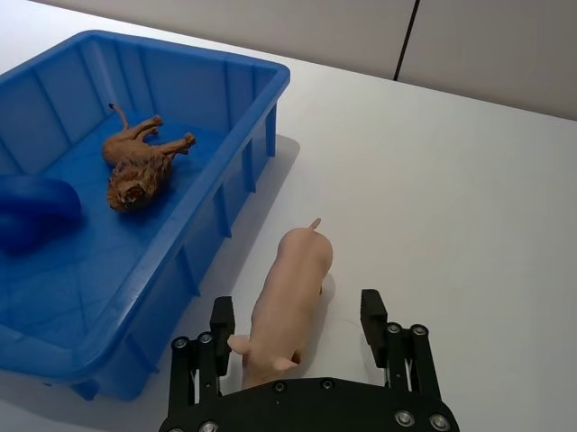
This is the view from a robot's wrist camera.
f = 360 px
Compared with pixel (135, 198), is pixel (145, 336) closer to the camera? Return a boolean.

true

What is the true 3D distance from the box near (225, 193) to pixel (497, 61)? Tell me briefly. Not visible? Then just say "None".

Just about 13.3 inches.

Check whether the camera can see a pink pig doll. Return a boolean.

true

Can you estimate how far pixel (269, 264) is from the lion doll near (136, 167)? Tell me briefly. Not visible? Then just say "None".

I'd say 4.3 inches.

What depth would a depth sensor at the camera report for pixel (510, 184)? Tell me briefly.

About 11.9 inches from the camera.

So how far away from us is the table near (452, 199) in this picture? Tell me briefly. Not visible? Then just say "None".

Maybe 11.2 inches.

